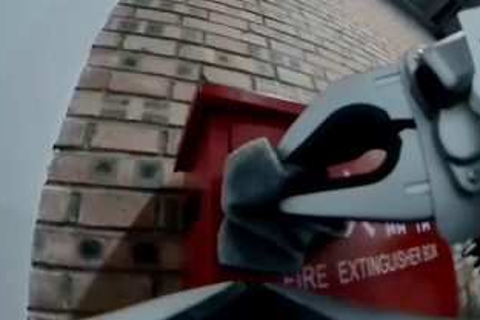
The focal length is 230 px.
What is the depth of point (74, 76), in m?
0.354
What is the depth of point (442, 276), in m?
0.219
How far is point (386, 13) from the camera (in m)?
1.393
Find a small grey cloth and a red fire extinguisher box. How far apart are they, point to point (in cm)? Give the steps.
Small grey cloth: at (266, 239), depth ≈ 14.5 cm
Red fire extinguisher box: at (386, 266), depth ≈ 19.0 cm
Gap in the image plane ≈ 13.4 cm
Depth gap = 19.0 - 14.5 = 4.5 cm
Total distance = sqrt(gap in the image plane^2 + depth gap^2) = sqrt(13.4^2 + 4.5^2) = 14.1 cm
